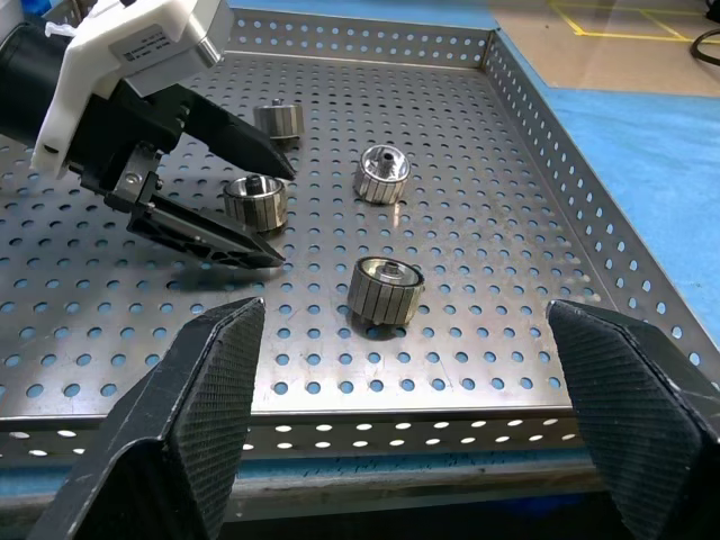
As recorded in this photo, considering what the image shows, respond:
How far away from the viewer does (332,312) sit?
9.06 inches

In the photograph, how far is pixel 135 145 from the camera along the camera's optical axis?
8.00 inches

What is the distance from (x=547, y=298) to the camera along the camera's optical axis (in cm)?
25.4

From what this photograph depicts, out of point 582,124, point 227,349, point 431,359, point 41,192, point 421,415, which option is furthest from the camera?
point 582,124

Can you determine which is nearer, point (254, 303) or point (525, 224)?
point (254, 303)

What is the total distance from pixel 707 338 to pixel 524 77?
0.272 metres

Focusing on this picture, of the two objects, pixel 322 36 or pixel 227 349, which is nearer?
pixel 227 349

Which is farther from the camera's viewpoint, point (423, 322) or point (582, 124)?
point (582, 124)

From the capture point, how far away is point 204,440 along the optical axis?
0.067 meters

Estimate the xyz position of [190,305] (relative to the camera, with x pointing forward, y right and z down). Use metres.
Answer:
(0.223, -0.083, 0.017)

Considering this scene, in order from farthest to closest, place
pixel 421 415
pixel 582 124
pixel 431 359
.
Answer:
pixel 582 124 → pixel 431 359 → pixel 421 415

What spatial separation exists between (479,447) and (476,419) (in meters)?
0.026

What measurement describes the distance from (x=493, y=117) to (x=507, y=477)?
0.310 metres

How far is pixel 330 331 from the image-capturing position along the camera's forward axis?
222 mm

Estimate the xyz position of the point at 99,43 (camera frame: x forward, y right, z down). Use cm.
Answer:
(15.5, -9.1, -8.1)

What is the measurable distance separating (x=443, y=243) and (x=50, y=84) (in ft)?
0.697

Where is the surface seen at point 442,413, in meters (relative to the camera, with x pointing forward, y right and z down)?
(0.173, 0.034, 0.056)

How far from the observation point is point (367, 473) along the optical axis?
0.611ft

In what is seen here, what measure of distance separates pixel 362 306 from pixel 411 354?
0.034 meters

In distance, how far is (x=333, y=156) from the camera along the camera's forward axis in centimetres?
32.6

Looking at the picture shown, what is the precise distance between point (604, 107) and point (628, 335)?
1.445 ft

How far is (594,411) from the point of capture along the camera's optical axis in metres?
0.083

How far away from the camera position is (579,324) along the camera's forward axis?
0.091m
